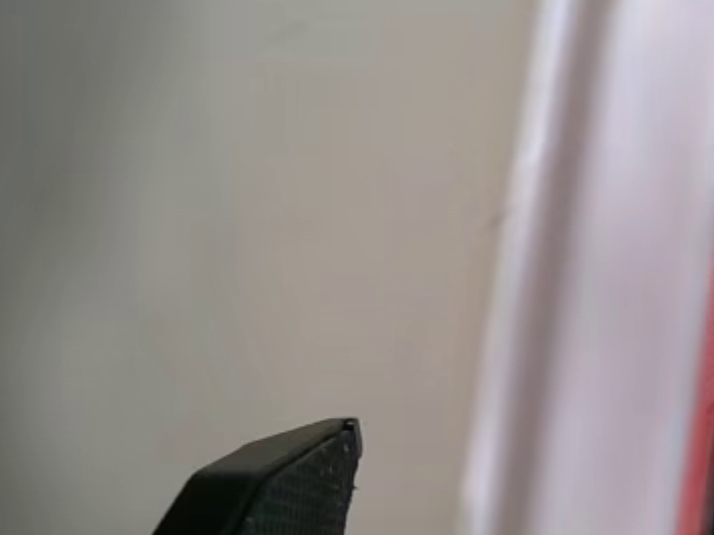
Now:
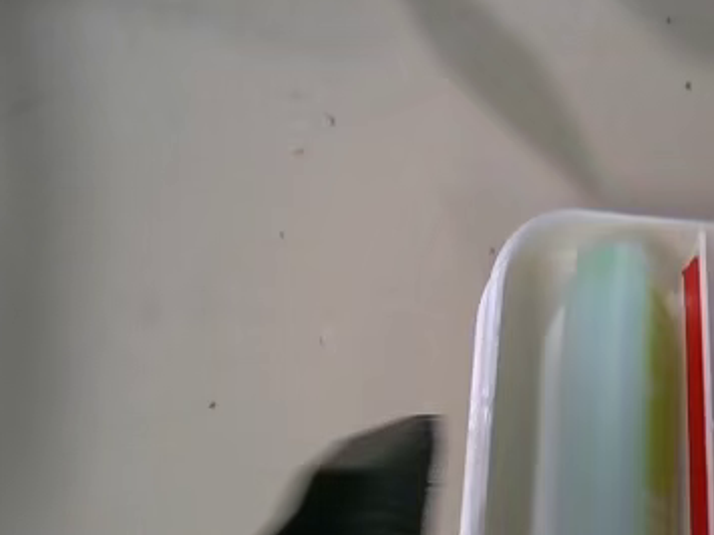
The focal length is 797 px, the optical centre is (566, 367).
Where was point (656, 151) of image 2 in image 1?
out of view
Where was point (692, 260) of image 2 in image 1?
out of view
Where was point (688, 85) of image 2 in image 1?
out of view
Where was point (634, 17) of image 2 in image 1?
out of view
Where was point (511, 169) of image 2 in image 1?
out of view
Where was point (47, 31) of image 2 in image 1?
out of view
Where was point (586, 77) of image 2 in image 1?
out of view
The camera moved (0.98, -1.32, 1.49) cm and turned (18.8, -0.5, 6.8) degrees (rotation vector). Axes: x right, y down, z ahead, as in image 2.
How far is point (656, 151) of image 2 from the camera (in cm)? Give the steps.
Match in image 1: out of view, so can't triangulate
Depth by eye ≈ 17.3 cm
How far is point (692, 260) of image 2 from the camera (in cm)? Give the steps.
Match in image 1: out of view, so can't triangulate
Depth by eye ≈ 16.0 cm
